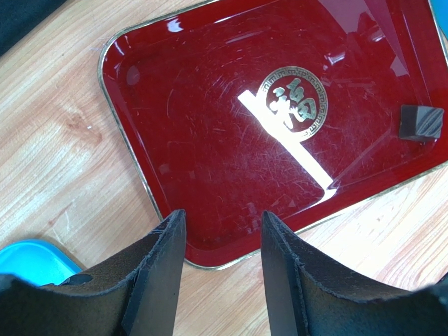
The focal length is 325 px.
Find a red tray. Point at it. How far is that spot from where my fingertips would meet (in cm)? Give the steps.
Where the fingertips would meet: at (222, 220), depth ≈ 14.9 cm
Red tray: at (148, 109), depth ≈ 22.4 cm
Forward = object depth - fingertip depth = 22.4 - 14.9 = 7.5 cm
Right of the fingertips ≈ -5.2 cm
Down from the fingertips ≈ -6.7 cm
Straight-line distance = √(forward² + right² + down²) = √(7.5² + (-5.2)² + (-6.7)²) = 11.3 cm
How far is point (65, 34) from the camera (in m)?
0.214
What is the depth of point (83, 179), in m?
0.222
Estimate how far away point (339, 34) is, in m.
0.243
